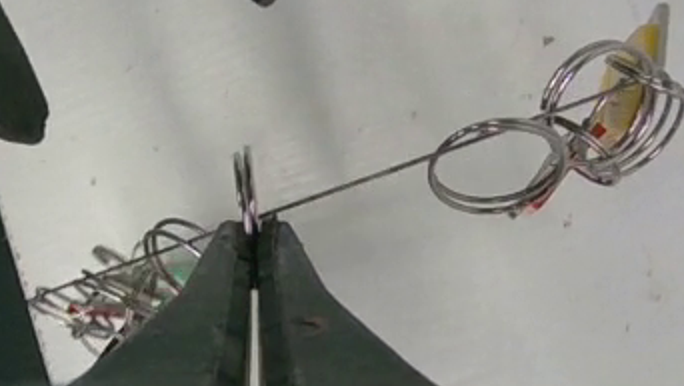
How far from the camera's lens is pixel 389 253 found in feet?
1.12

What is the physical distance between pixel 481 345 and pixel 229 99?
137mm

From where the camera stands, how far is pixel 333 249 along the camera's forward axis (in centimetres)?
34.3

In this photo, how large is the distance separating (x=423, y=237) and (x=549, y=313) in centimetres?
5.5

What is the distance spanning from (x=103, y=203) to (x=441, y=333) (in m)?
0.14

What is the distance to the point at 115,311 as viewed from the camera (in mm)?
342

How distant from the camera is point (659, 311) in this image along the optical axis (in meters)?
0.34

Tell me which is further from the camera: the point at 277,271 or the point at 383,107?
the point at 383,107

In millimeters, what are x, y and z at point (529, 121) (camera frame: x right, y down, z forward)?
(72, -29, 344)

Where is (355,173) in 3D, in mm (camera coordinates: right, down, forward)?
(4, -8, 344)

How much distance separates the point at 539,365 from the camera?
0.34 m

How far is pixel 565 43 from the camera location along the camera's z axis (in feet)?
1.14

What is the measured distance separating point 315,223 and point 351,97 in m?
0.05

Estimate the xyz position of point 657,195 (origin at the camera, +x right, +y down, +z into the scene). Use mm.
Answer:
(119, 0, 342)

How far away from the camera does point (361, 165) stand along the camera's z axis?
0.34 m

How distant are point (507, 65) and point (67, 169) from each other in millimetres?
182

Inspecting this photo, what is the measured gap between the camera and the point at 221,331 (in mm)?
95

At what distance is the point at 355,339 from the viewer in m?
0.09

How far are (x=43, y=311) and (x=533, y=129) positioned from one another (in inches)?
8.20

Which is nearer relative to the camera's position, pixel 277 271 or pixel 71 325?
pixel 277 271

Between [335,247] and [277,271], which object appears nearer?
[277,271]
